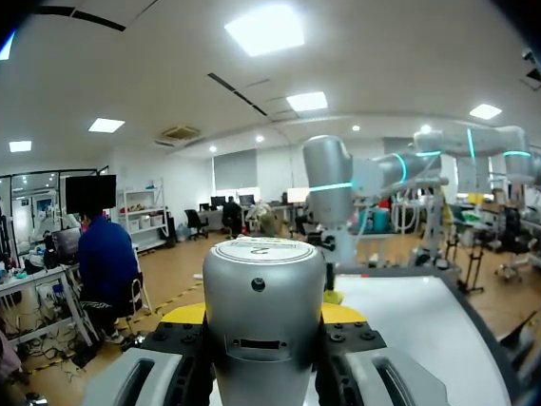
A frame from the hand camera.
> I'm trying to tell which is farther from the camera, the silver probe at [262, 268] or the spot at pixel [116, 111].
the spot at pixel [116, 111]
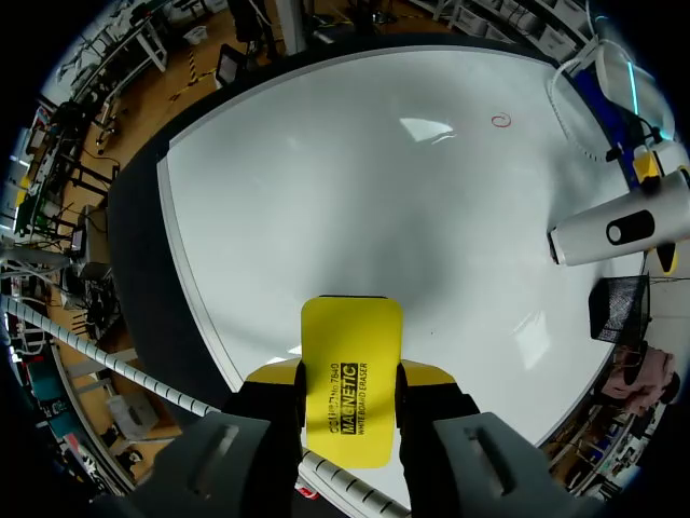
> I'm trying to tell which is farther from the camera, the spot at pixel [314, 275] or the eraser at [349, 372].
the spot at pixel [314, 275]
